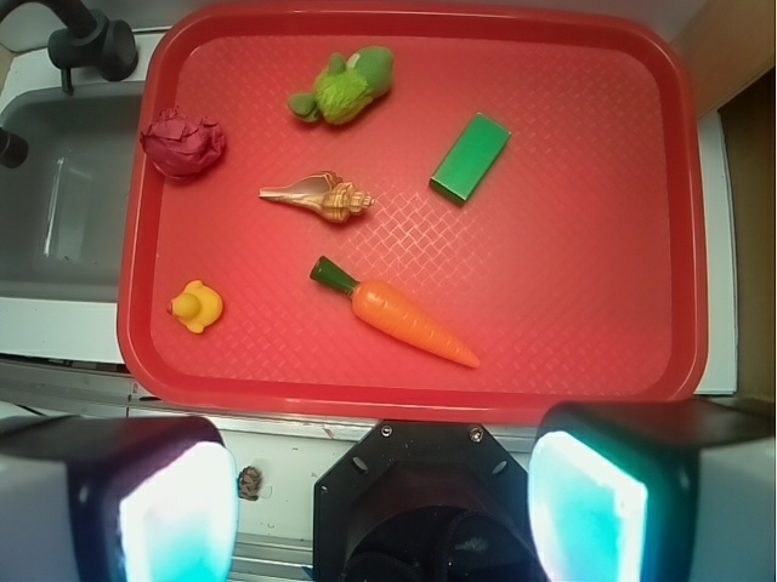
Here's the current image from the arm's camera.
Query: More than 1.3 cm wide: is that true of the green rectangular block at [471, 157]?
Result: Yes
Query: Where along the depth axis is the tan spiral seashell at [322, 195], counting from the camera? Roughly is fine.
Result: 27 cm
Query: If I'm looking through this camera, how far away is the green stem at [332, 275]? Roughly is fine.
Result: 26 cm
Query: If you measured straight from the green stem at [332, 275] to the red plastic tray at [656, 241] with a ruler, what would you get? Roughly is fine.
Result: 23 cm
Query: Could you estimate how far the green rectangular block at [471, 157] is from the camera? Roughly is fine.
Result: 28 cm
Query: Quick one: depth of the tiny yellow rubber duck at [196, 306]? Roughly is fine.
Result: 27 cm
